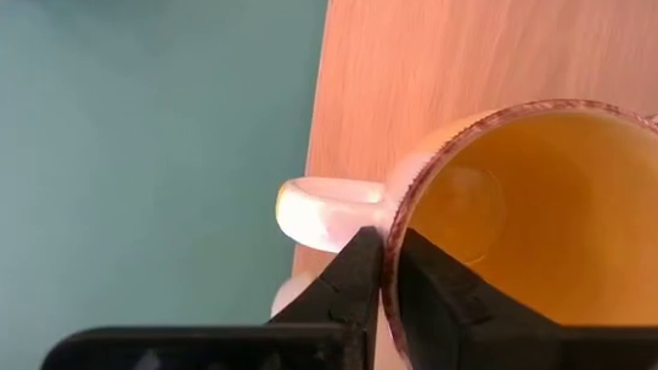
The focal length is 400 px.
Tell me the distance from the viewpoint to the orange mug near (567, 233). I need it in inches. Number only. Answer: 5.2
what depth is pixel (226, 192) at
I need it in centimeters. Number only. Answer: 34.6
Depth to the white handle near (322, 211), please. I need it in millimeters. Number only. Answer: 123
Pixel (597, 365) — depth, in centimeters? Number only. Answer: 3.5
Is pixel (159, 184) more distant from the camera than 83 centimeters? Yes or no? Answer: No.
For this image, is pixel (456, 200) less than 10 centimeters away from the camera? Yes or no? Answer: No.
